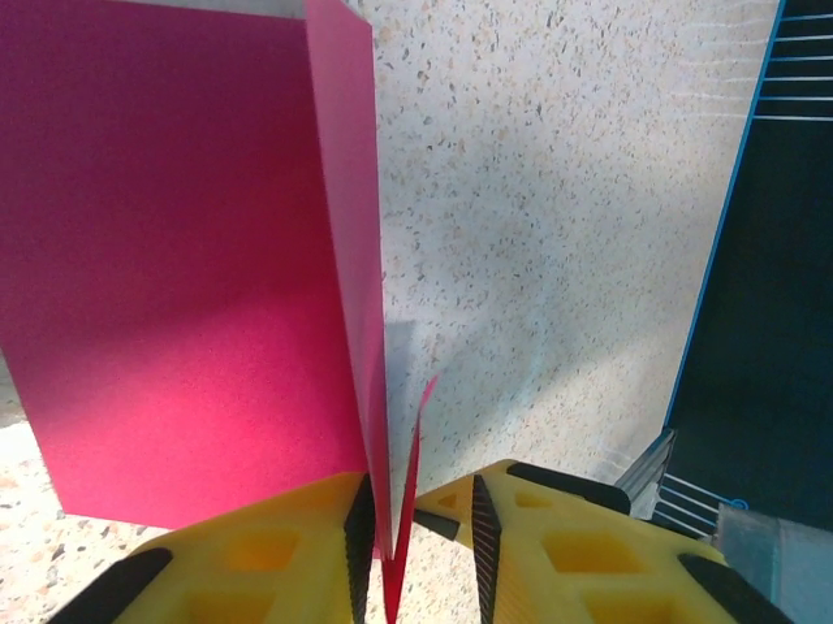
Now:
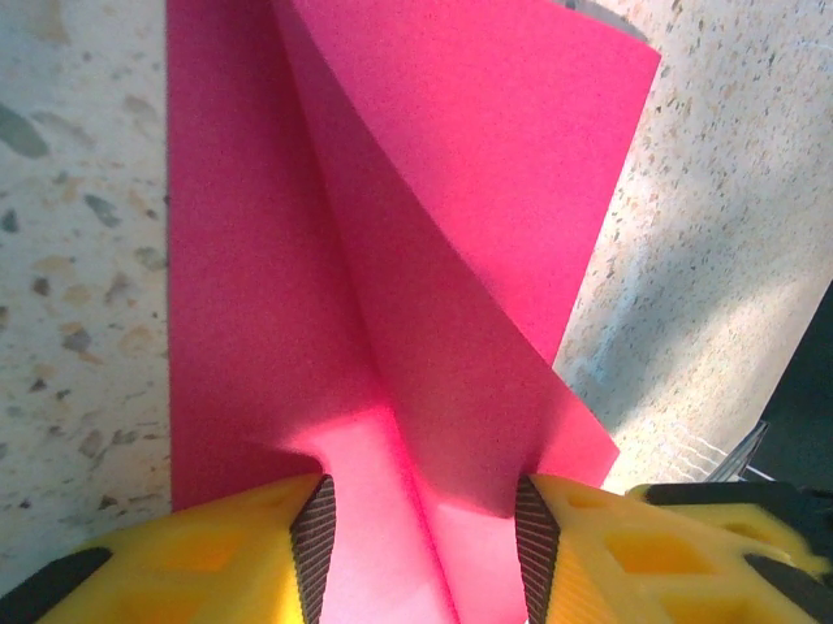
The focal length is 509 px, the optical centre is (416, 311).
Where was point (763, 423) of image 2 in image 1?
[670, 430]
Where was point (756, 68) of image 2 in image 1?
[525, 116]
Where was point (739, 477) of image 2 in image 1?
[660, 485]
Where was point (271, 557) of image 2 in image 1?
on the gripper
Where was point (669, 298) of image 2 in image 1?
[498, 301]
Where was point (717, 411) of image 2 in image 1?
[602, 413]
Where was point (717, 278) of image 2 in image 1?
[551, 286]
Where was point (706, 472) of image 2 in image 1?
[611, 476]
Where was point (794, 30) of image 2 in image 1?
[554, 89]
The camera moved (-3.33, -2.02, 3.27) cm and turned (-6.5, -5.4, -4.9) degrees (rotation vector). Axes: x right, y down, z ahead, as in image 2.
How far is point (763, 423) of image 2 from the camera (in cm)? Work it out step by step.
Same point in image 1: (670, 430)
Lens distortion: small
With the camera's turn undone = (670, 430) rotated by (6.5, 5.4, 4.9) degrees = (717, 399)
Disparity in x = 717 - 763 = -46 px
Pixels from centre = 717 - 416 = 301 px
Depth = (focal length * move right - pixels from centre * move ahead) / disparity = (509 * (-3.33) - 301 * 3.27) / (-46) = (-1694.97 - 984.27) / (-46) = -2679.24 / (-46) = 58.2 cm
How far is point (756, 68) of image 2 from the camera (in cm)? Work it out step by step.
Same point in image 1: (525, 116)
Lens distortion: small
With the camera's turn undone = (525, 116) rotated by (6.5, 5.4, 4.9) degrees = (604, 53)
Disparity in x = 604 - 756 = -152 px
Pixels from centre = 604 - 416 = 188 px
Depth = (focal length * move right - pixels from centre * move ahead) / disparity = (509 * (-3.33) - 188 * 3.27) / (-152) = (-1694.97 - 614.76) / (-152) = -2309.73 / (-152) = 15.2 cm
